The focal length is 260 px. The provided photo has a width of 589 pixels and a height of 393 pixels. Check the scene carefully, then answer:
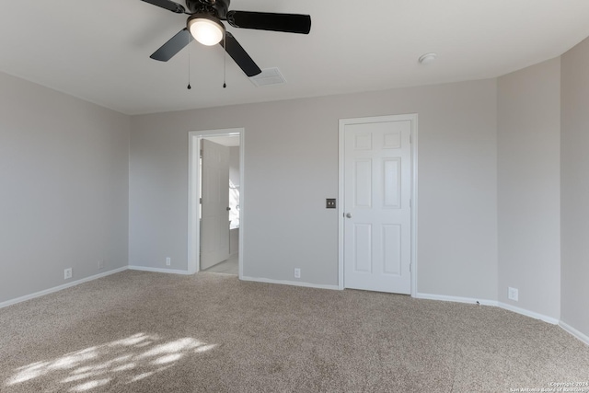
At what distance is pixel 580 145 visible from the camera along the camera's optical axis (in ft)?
7.03

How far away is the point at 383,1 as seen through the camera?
1.73 metres

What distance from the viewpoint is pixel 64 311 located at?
8.61 ft

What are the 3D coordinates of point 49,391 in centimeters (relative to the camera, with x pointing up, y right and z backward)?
(-116, -146, -156)

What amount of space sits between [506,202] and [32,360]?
167 inches

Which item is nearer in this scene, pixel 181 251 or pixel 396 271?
pixel 396 271

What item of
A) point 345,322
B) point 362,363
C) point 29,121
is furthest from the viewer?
point 29,121

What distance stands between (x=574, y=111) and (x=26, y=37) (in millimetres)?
4549

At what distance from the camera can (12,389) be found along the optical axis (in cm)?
157

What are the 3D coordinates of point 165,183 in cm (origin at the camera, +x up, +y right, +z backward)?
(19, -194, -394)

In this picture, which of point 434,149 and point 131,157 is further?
point 131,157

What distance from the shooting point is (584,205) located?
2100mm

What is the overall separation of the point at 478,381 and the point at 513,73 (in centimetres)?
279

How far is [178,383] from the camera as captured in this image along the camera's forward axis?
1636 millimetres

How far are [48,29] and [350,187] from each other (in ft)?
10.1

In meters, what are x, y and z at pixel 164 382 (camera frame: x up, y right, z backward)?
(-1.16, -0.81, -1.64)

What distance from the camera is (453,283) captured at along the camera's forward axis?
2.90 metres

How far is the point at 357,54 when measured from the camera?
7.79 ft

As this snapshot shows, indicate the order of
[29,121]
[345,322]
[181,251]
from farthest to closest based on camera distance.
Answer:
[181,251]
[29,121]
[345,322]

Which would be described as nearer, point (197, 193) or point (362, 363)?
point (362, 363)

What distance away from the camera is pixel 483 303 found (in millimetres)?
2791

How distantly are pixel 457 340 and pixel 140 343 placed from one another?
2.53m

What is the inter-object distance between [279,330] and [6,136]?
3.41m
